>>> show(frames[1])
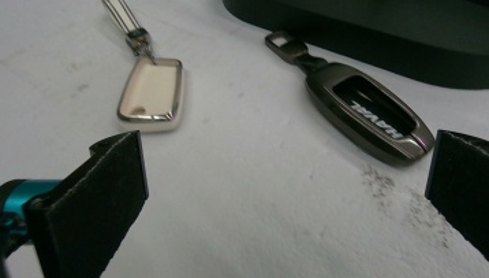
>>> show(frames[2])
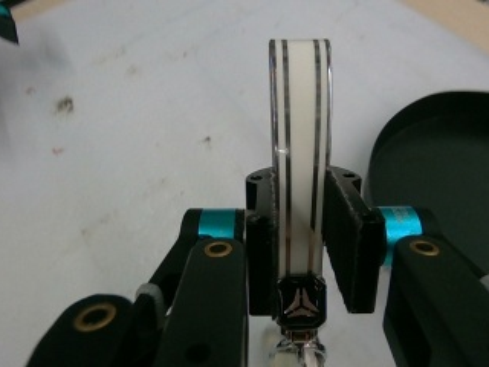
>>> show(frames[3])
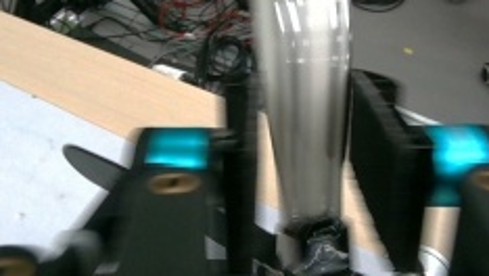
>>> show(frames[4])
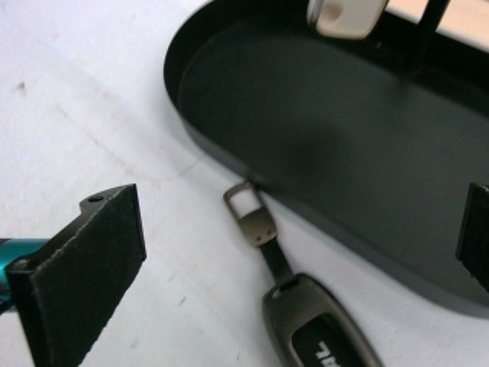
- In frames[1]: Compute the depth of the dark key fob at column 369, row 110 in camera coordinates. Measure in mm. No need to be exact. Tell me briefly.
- Roughly 183 mm from the viewpoint.
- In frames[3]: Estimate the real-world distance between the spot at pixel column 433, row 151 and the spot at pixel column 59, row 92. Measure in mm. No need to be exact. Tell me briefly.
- Approximately 438 mm.
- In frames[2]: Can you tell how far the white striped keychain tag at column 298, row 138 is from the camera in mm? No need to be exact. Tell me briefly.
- Its depth is about 89 mm.
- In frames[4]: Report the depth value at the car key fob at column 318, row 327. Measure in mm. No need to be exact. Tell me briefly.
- It's about 160 mm away.
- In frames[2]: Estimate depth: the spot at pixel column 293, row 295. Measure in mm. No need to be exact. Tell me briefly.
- Close to 96 mm.
